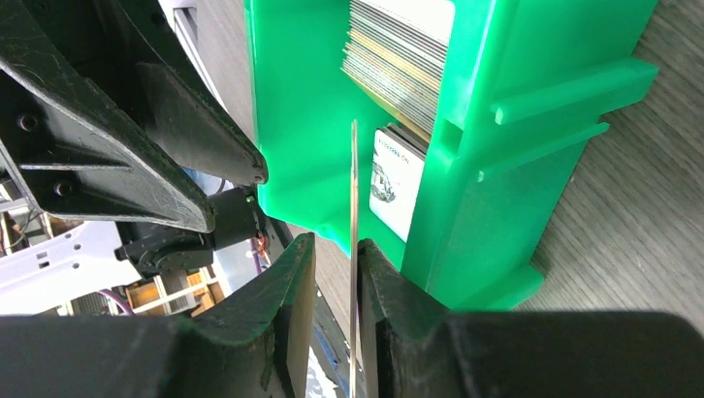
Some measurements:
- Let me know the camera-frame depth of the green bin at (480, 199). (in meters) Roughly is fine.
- about 0.11m
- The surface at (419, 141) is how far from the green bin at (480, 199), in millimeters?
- about 96mm
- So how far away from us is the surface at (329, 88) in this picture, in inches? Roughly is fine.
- about 8in
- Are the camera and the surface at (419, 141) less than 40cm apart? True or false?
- true
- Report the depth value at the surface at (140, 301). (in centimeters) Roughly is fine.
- about 349cm
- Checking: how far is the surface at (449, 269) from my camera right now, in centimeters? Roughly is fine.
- about 12cm
